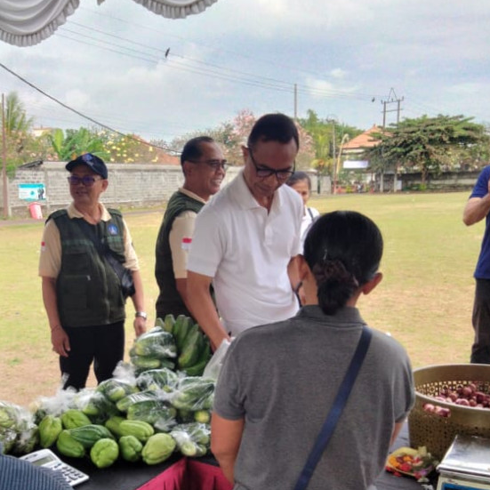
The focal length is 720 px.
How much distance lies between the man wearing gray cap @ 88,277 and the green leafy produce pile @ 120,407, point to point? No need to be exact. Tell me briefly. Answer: My estimate is 4 feet.
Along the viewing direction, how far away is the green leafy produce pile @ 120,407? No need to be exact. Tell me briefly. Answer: 7 feet.
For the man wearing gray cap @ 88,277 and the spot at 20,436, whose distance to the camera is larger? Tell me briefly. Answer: The man wearing gray cap @ 88,277, I'd say.
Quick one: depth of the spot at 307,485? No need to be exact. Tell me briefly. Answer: Close to 5 feet.
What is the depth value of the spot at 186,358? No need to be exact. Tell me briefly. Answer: It's about 8 feet away.
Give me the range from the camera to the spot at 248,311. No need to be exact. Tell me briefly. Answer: Its depth is about 8 feet.
